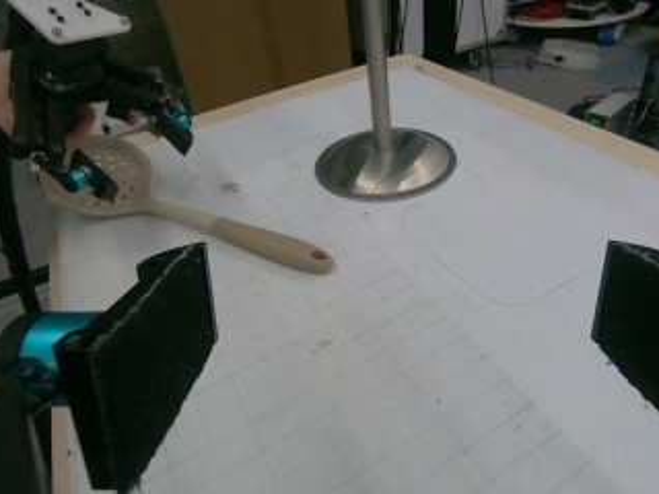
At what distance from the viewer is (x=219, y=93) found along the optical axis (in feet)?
6.320

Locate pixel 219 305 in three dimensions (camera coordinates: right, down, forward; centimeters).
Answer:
(-8.2, 4.4, 34.1)

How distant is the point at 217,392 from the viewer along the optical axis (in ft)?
0.925

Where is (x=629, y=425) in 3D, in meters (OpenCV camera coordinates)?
(0.157, 0.094, 0.225)

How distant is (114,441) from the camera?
0.065 meters

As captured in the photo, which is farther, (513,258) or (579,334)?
(513,258)

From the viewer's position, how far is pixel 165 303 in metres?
0.079

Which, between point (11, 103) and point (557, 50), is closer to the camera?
point (11, 103)

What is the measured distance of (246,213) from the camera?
43.3 centimetres

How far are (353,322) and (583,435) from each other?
5.92 inches

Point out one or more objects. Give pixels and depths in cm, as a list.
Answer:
- perforated bowl (134,192): 45.8 cm

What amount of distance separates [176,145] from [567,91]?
97.69 inches

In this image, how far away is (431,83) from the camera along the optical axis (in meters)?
0.618

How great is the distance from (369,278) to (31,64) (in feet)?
0.975

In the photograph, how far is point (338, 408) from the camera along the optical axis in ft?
0.853

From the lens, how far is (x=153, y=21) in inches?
96.31

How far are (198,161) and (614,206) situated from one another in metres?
0.432

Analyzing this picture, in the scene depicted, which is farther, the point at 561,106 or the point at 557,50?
the point at 557,50
